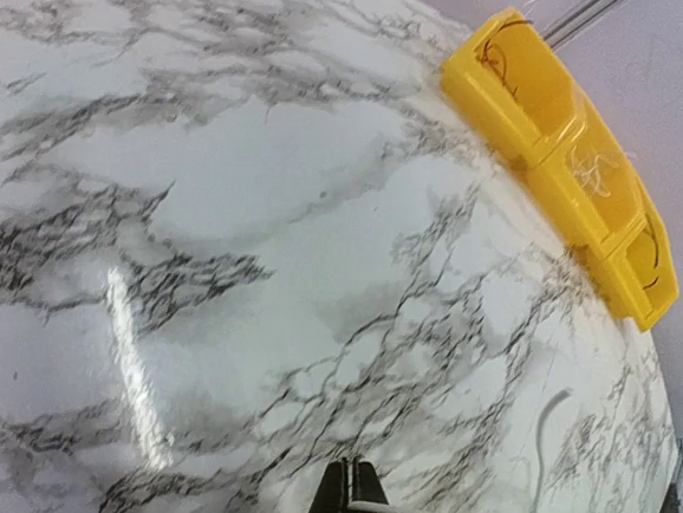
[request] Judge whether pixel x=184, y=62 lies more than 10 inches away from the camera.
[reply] no
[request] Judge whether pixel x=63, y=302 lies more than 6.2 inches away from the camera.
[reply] no
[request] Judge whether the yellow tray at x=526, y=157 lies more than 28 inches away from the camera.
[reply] no
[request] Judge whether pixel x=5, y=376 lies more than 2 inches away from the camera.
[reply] yes
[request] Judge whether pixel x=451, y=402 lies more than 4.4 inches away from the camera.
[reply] yes
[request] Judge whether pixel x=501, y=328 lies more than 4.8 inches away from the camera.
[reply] yes
